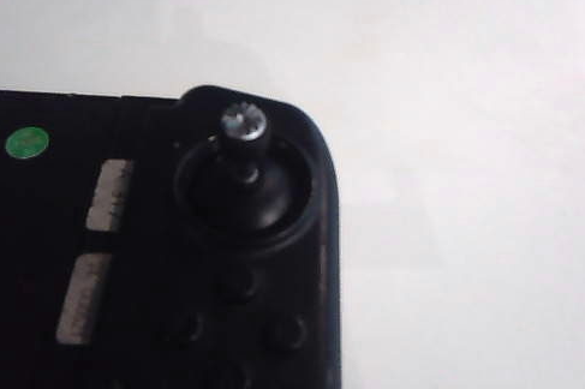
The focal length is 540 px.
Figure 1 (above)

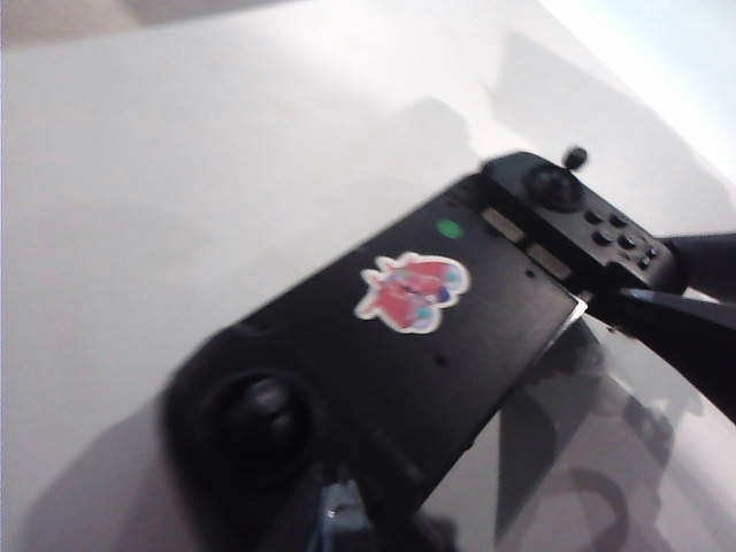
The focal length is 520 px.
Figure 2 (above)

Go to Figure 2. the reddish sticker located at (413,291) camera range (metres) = 0.201
